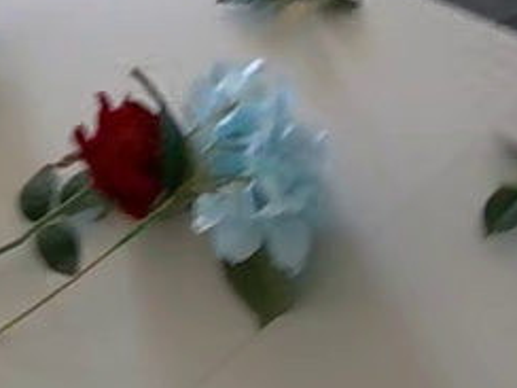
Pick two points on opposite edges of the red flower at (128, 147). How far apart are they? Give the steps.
True span ≈ 6.9 cm
Opposite edges: (100, 191), (152, 111)
Span in pixels = √((152 − 100)² + (191 − 111)²) = 95 px
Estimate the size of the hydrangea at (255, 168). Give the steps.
True span ≈ 12.5 cm
Opposite edges: (255, 62), (255, 253)
Span in pixels = 253 − 62 = 191 px
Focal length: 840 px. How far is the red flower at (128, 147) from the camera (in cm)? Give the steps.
Distance from the camera = focal length × true span / span in pixels = 840 × 6.9 / 95 = 61.0 cm
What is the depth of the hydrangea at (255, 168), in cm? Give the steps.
Distance from the camera = focal length × true span / span in pixels = 840 × 12.5 / 191 = 55.0 cm
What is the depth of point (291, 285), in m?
0.555
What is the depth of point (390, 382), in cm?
49.4
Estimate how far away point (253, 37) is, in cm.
71.2
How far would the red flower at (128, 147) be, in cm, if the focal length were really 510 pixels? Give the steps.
Distance from the camera = focal length × true span / span in pixels = 510 × 6.9 / 95 = 37.0 cm
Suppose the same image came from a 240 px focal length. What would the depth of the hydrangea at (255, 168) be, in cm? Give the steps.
Distance from the camera = focal length × true span / span in pixels = 240 × 12.5 / 191 = 15.7 cm
